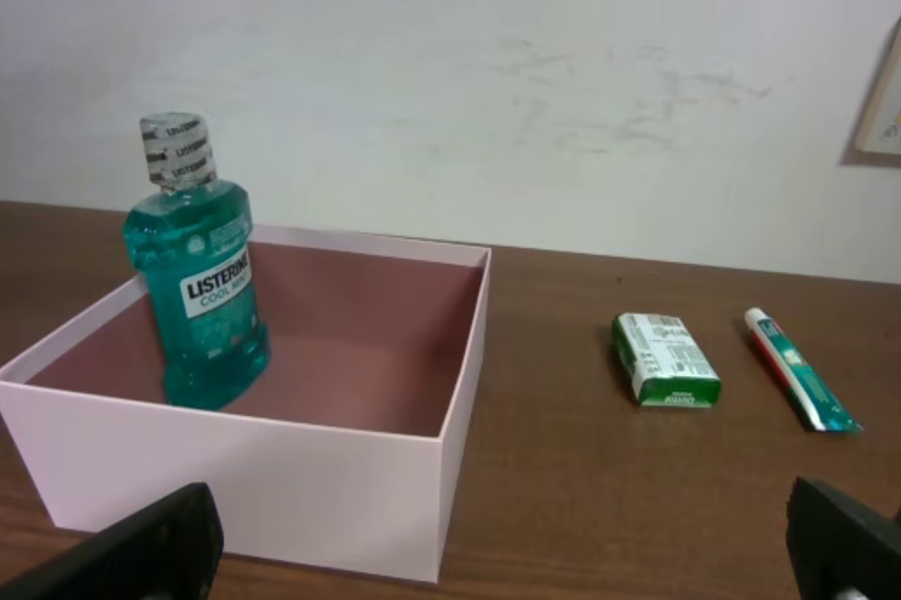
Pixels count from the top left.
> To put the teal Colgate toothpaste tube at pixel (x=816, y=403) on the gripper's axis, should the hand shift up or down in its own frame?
You'd move down.
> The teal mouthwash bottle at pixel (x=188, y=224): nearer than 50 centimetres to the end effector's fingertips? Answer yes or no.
Yes.
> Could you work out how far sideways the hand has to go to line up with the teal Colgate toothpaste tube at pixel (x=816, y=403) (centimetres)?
Looks like 23.0 centimetres to the right.
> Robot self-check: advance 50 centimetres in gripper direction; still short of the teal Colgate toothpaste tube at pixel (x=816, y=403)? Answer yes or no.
No.
